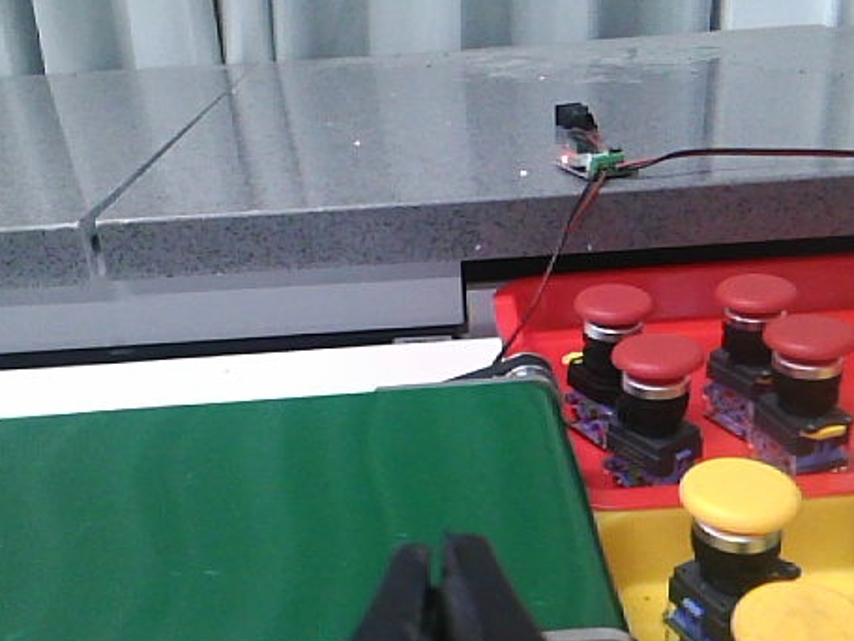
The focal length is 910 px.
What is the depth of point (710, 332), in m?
0.569
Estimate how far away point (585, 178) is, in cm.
56.2
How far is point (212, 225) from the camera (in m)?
0.547
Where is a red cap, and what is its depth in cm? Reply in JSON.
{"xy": [800, 336], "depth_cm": 39.2}
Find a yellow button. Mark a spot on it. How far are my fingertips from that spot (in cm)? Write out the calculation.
Where the fingertips would meet: pixel (448, 611), depth ≈ 11.7 cm
Yellow button: pixel (738, 495), depth ≈ 29.4 cm
Ahead = object depth - fingertip depth = 29.4 - 11.7 = 17.7 cm
Right of the fingertips ≈ 9.4 cm
Down from the fingertips ≈ 1.1 cm
Distance = sqrt(ahead^2 + right^2 + down^2) = sqrt(17.7^2 + 9.4^2 + 1.1^2) = 20.1 cm
